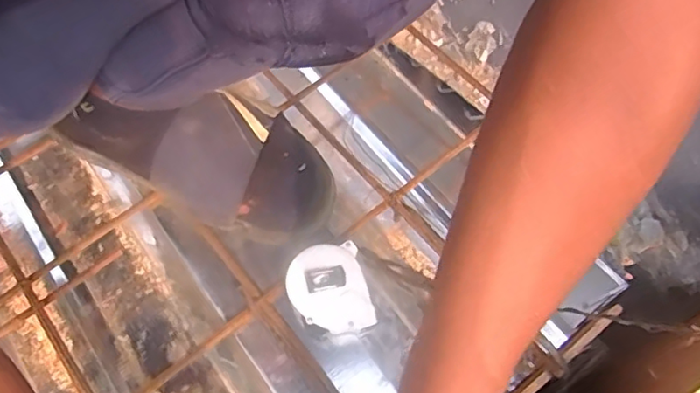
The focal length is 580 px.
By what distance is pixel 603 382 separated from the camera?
61.1 centimetres

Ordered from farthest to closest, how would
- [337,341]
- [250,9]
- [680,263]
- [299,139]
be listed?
[680,263], [299,139], [337,341], [250,9]

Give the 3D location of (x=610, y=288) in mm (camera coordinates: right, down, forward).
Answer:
(242, 86, 543)

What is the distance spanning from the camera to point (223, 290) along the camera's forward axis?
508 mm

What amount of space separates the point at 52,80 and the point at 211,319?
286 millimetres

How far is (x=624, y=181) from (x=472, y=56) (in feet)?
1.51

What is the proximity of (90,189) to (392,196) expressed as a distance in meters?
0.33

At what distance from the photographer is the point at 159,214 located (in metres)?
0.55

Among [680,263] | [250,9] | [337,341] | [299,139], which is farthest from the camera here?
[680,263]

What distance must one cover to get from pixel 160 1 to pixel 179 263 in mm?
376

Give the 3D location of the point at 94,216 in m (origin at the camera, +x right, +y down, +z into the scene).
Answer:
(-0.266, 0.021, 0.609)

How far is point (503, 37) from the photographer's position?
2.005ft

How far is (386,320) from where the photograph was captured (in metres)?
0.50

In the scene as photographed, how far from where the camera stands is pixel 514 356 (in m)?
0.27

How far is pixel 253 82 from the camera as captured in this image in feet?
2.18

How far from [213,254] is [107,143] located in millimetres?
131

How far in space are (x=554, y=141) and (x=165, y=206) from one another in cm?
39.7

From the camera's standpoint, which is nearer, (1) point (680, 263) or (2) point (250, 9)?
(2) point (250, 9)

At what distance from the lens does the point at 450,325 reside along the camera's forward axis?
27.8 centimetres

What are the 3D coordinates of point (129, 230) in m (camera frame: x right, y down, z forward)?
(-0.226, 0.035, 0.597)

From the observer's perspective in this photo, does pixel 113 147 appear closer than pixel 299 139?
Yes

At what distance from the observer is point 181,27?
0.26 metres

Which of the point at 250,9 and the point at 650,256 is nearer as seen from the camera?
the point at 250,9
